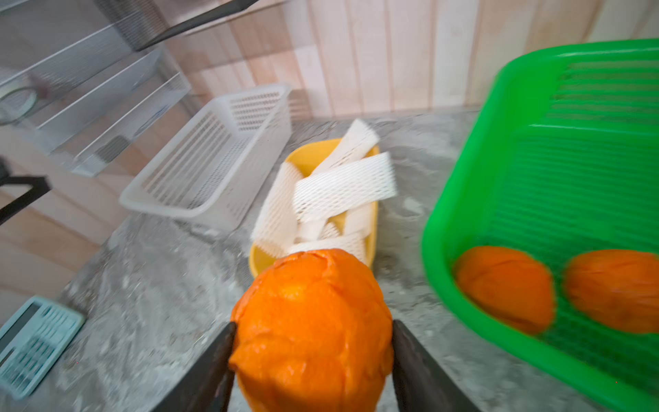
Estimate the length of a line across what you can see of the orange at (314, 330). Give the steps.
Actual size ≈ 5.8 cm
Endpoints: (237, 330), (391, 330)
Apparent size = 391 − 237 = 154 px
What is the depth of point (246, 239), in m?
0.42
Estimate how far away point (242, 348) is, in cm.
7.8
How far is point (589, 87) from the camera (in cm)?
29.9
